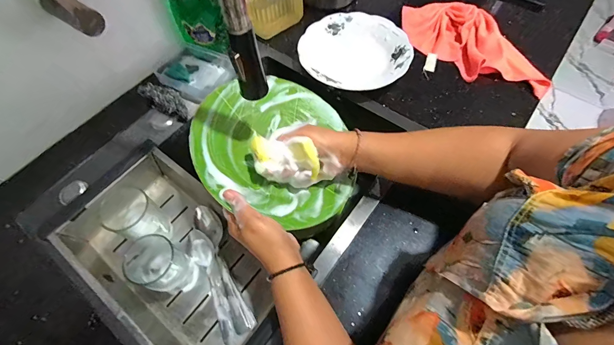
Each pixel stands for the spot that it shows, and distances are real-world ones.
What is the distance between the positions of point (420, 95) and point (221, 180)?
0.390 meters

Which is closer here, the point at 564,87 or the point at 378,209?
the point at 378,209

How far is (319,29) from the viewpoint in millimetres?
618

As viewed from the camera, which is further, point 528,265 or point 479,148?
point 479,148

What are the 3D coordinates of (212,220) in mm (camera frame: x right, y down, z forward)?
(-150, 77, 489)

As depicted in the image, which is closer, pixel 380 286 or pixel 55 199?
pixel 380 286

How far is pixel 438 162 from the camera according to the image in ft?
1.275

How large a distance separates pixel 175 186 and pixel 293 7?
44.0 centimetres

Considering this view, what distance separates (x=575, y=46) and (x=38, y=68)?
8.137ft

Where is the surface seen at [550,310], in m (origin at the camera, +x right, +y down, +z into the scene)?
(0.148, 0.084, 0.186)

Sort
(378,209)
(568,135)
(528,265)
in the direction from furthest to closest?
(378,209)
(568,135)
(528,265)

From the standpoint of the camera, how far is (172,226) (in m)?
0.496

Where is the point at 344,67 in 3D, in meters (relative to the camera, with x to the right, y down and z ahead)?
(0.072, -0.200, 0.584)

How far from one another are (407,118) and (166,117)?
434 mm

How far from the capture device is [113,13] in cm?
50.8

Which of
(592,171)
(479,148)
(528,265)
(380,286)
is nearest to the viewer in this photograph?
(528,265)

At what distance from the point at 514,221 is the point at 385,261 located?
0.217m

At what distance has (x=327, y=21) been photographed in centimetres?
62.1

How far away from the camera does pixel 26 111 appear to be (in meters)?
0.490

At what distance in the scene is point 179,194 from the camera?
20.96 inches

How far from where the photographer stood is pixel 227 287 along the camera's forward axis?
45.4cm

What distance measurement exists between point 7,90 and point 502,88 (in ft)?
2.679

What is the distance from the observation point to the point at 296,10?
2.171ft
